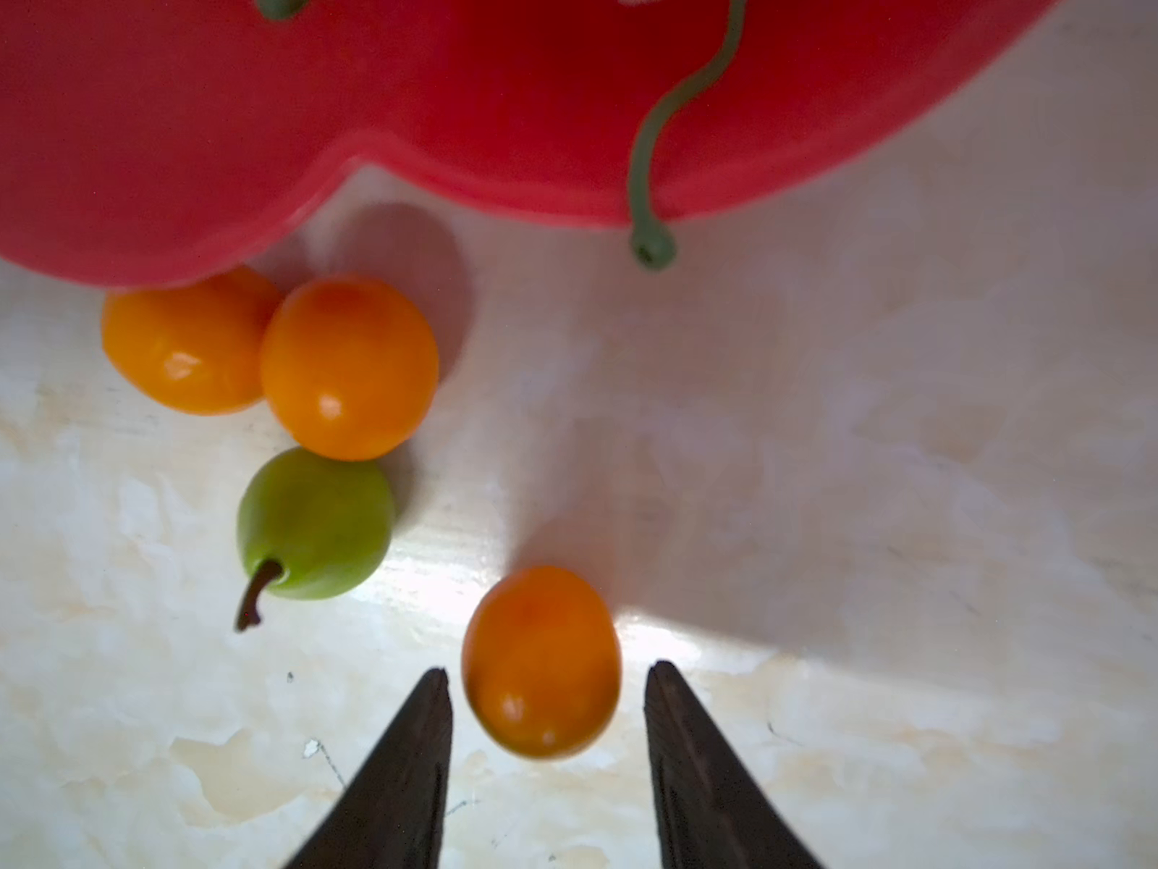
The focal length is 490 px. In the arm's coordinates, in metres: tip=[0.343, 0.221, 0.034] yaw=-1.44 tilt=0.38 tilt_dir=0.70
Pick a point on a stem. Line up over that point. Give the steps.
Stem: pixel (651, 240)
Going straight down, the gripper lands at: (543, 691)
Offset right in the image ≈ 0.019 m
Offset up in the image ≈ 0.072 m
Image right, in the arm's axes = (cos(yaw), sin(yaw)) = (cos(-1.44), sin(-1.44)) = (0.130, -0.991)
Image up, in the arm's axes = (-sin(yaw), cos(yaw)) = (0.991, 0.130)
Move = offset right * image right + offset up * image up = 0.019 * (0.130, -0.991) + 0.072 * (0.991, 0.130) = (0.074, -0.009) m
Goal = tip + move = (0.343, 0.221) + (0.074, -0.009) = (0.417, 0.212) m
Length of the move = sqrt(0.074^2 + (-0.009)^2) = 0.075 m
Already lined up (within 0.02 m)? 0.075 >= 0.02, so no
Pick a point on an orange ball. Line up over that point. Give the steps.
Orange ball: pixel (540, 649)
Going straight down, the gripper lands at: (543, 691)
Offset right in the image ≈ 0.000 m
Offset up in the image ≈ 0.009 m
Image right, in the arm's axes = (cos(yaw), sin(yaw)) = (cos(-1.44), sin(-1.44)) = (0.130, -0.991)
Image up, in the arm's axes = (-sin(yaw), cos(yaw)) = (0.991, 0.130)
Move = offset right * image right + offset up * image up = 0.000 * (0.130, -0.991) + 0.009 * (0.991, 0.130) = (0.009, 0.001) m
Goal = tip + move = (0.343, 0.221) + (0.009, 0.001) = (0.352, 0.222) m
Length of the move = sqrt(0.009^2 + 0.001^2) = 0.009 m
Already lined up (within 0.02 m)? 0.009 < 0.02, so yes
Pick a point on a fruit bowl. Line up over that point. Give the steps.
Fruit bowl: pixel (125, 140)
Going straight down, the gripper lands at: (543, 691)
Offset right in the image ≈ -0.053 m
Offset up in the image ≈ 0.090 m
Image right, in the arm's axes = (cos(yaw), sin(yaw)) = (cos(-1.44), sin(-1.44)) = (0.130, -0.991)
Image up, in the arm's axes = (-sin(yaw), cos(yaw)) = (0.991, 0.130)
Move = offset right * image right + offset up * image up = -0.053 * (0.130, -0.991) + 0.090 * (0.991, 0.130) = (0.082, 0.064) m
Goal = tip + move = (0.343, 0.221) + (0.082, 0.064) = (0.425, 0.285) m
Length of the move = sqrt(0.082^2 + 0.064^2) = 0.104 m
Already lined up (within 0.02 m)? 0.104 >= 0.02, so no
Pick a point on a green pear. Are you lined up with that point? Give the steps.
Green pear: pixel (318, 505)
Going straight down, the gripper lands at: (543, 691)
Offset right in the image ≈ -0.043 m
Offset up in the image ≈ 0.034 m
Image right, in the arm's axes = (cos(yaw), sin(yaw)) = (cos(-1.44), sin(-1.44)) = (0.130, -0.991)
Image up, in the arm's axes = (-sin(yaw), cos(yaw)) = (0.991, 0.130)
Move = offset right * image right + offset up * image up = -0.043 * (0.130, -0.991) + 0.034 * (0.991, 0.130) = (0.028, 0.047) m
Goal = tip + move = (0.343, 0.221) + (0.028, 0.047) = (0.371, 0.268) m
Length of the move = sqrt(0.028^2 + 0.047^2) = 0.055 m
Lined up (within 0.02 m)? 0.055 >= 0.02, so no
